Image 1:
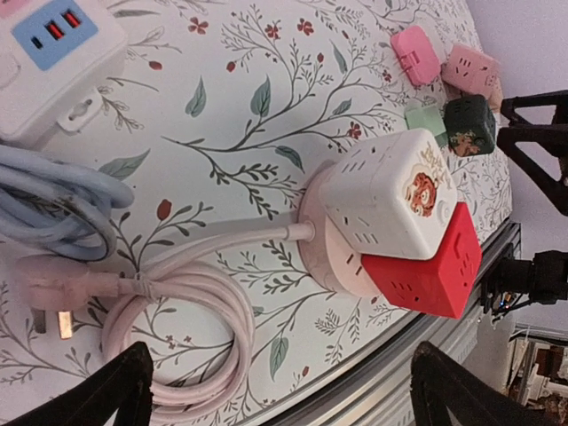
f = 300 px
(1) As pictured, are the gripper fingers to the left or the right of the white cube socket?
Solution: left
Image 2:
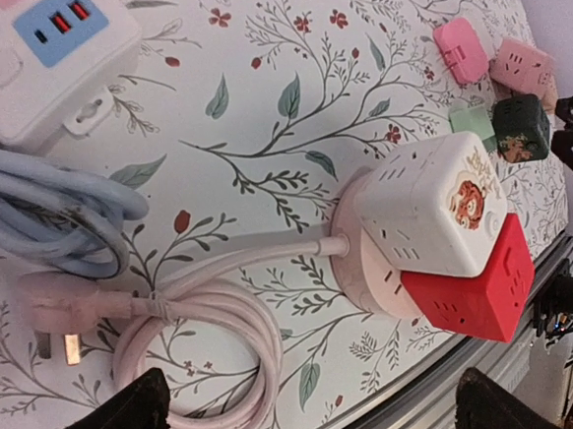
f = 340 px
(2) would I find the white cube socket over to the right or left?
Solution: right
